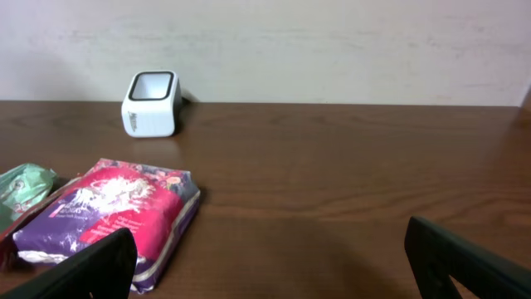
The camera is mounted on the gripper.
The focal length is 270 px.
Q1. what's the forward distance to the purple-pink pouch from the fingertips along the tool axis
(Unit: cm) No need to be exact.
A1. The purple-pink pouch: 15 cm.

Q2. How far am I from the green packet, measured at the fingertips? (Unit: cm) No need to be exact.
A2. 35 cm, roughly.

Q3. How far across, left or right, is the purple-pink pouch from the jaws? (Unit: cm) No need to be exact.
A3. Roughly 12 cm to the left for the purple-pink pouch.

